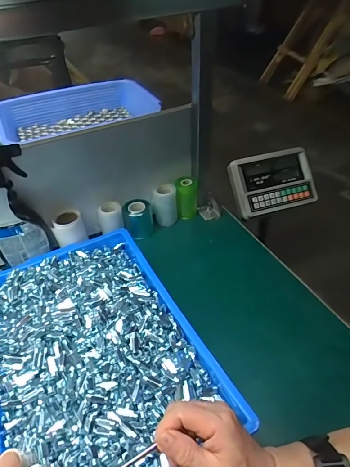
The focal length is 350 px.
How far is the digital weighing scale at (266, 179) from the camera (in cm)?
101.8
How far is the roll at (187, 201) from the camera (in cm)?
75.7
